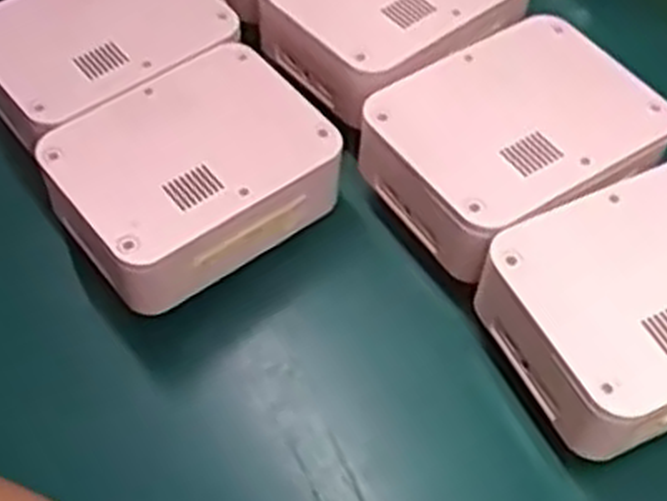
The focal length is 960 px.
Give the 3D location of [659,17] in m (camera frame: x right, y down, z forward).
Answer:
(0.196, -0.140, 0.592)

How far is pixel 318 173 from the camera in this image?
46.5 centimetres

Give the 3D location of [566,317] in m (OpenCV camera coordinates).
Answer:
(0.095, 0.027, 0.396)

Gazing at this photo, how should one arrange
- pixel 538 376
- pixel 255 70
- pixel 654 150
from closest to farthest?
1. pixel 538 376
2. pixel 654 150
3. pixel 255 70

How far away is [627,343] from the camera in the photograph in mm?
387

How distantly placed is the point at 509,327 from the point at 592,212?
0.062 meters

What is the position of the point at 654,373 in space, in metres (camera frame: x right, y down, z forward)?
(0.126, 0.048, 0.381)

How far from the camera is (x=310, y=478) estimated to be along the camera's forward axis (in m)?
0.429

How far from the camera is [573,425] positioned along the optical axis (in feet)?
1.291

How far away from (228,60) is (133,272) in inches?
5.35

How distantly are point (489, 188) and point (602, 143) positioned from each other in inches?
2.33

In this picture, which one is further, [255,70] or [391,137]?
[255,70]

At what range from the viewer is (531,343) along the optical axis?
16.28 inches

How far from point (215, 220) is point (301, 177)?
0.049 meters

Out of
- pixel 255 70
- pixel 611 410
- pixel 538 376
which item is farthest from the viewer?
pixel 255 70

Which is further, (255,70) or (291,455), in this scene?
(255,70)

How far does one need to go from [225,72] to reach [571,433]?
0.828ft

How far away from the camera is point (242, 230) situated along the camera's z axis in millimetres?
454

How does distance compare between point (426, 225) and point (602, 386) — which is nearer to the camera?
point (602, 386)

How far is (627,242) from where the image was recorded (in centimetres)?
41.7

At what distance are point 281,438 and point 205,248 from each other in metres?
0.094

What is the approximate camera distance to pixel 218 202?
442 millimetres

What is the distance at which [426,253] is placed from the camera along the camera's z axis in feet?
1.544
